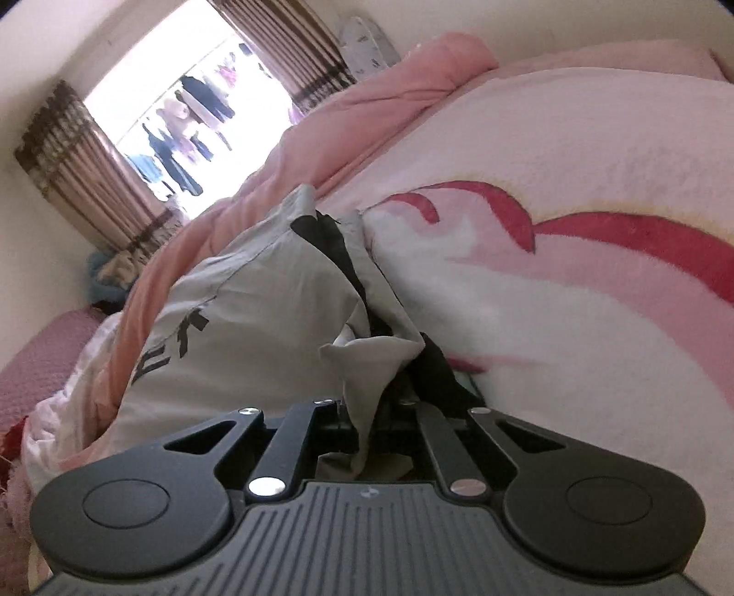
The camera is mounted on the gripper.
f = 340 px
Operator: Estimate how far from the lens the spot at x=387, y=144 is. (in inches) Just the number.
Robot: 23.9
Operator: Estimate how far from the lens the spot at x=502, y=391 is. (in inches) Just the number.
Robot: 4.7
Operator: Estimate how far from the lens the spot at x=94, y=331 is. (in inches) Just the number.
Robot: 62.9
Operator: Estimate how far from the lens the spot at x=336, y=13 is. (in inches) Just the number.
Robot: 66.4
